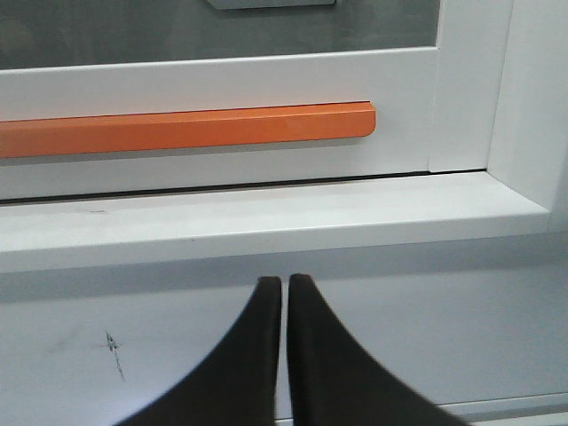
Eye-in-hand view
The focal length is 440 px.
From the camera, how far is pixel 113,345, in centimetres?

Estimated at 36.2 cm.

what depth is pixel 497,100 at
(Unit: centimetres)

Close to 34.9 cm.

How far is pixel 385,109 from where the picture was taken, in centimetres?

That's 35.2 cm.

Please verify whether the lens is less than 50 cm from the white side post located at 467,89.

yes

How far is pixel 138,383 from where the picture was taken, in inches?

That's 15.0 in.

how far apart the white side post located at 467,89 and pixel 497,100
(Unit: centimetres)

It comes to 2.7 cm.

